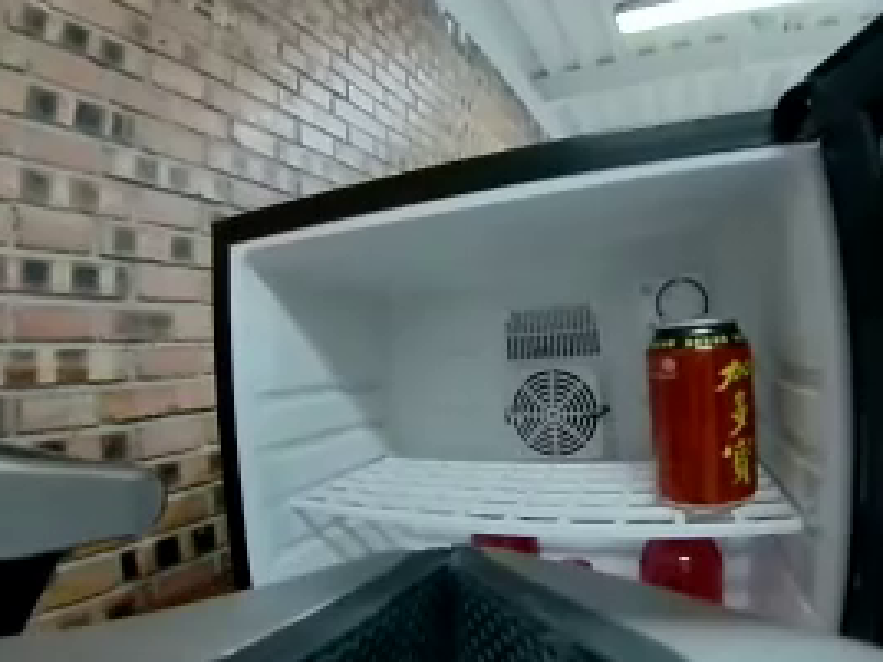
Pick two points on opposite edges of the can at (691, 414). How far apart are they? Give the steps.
Physical span ≈ 6.1 cm
Opposite edges: (652, 417), (754, 410)
Span in the image = √((754 − 652)² + (417 − 410)²) = 102 px
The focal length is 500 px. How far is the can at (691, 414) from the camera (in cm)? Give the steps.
Distance from the camera = focal length × physical span ÷ span in the image = 500 × 6.1 ÷ 102 = 29.9 cm
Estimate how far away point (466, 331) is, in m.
0.490
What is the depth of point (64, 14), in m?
0.532
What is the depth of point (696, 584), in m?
0.309
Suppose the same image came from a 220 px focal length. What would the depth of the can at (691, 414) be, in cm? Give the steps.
Distance from the camera = focal length × physical span ÷ span in the image = 220 × 6.1 ÷ 102 = 13.2 cm
